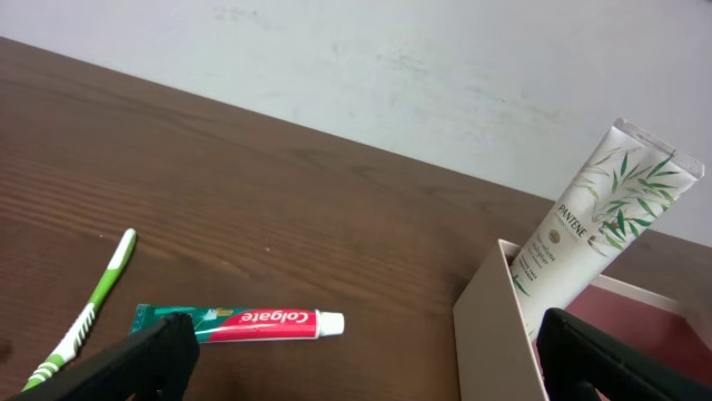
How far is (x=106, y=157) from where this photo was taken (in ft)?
1.257

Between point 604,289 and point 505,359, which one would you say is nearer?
point 505,359

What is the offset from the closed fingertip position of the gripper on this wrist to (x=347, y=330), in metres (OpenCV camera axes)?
(-0.008, 0.072, 0.201)

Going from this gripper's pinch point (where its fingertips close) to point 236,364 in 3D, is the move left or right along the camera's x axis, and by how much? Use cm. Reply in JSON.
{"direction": "left", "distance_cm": 8.3}

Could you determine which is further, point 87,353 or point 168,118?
point 168,118

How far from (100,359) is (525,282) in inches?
10.25

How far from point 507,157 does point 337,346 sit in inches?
19.22

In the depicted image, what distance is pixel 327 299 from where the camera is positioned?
1.040 ft

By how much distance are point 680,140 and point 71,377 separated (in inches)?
32.40

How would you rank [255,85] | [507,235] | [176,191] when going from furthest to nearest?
[255,85], [507,235], [176,191]

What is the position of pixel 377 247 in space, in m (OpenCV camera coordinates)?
(0.021, 0.051, 0.399)

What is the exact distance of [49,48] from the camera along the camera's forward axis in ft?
1.795

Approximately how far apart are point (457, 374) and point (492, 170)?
0.435m

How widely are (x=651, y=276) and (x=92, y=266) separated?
71.0 cm

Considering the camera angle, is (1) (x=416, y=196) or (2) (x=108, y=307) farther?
(1) (x=416, y=196)

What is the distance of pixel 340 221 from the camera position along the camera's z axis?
421mm

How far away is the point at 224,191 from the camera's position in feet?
1.309

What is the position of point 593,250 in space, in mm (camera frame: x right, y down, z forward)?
(145, 30, 221)

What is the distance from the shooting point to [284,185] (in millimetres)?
444

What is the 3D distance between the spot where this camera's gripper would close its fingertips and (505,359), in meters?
0.192

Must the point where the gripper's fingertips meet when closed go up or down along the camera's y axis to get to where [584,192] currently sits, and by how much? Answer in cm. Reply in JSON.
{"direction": "up", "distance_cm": 4.0}

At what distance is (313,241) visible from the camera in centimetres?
37.5

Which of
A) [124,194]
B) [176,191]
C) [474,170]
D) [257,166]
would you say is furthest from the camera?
[474,170]

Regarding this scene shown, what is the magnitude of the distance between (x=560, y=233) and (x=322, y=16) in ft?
1.446

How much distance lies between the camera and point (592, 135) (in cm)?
60.8

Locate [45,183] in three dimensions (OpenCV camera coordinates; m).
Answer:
(-0.286, -0.017, 0.326)

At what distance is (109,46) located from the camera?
0.545 meters
